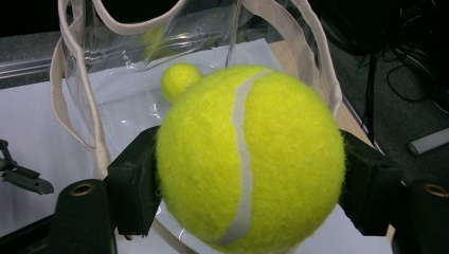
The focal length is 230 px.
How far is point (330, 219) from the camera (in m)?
0.331
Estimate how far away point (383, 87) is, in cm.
138.9
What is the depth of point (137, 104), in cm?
37.1
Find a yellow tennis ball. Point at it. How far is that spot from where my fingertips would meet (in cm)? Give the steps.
Where the fingertips would meet: pixel (242, 140), depth ≈ 11.2 cm
Yellow tennis ball: pixel (181, 75), depth ≈ 33.2 cm
Forward = object depth − fingertip depth = 33.2 − 11.2 = 22.0 cm
Right of the fingertips ≈ -7.0 cm
Down from the fingertips ≈ -8.0 cm
Straight-line distance = √(forward² + right² + down²) = √(22.0² + (-7.0)² + (-8.0)²) = 24.4 cm
